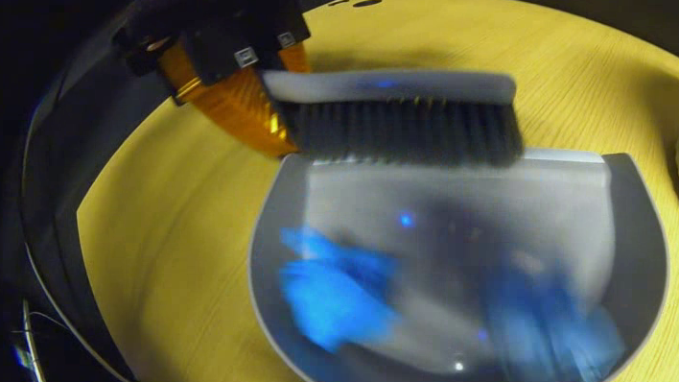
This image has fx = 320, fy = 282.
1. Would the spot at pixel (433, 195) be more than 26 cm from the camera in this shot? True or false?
false
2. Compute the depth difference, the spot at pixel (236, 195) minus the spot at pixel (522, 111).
4.9 cm
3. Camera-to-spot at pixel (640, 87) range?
18.5 cm
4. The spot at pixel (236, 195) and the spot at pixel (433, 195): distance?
16.2 cm
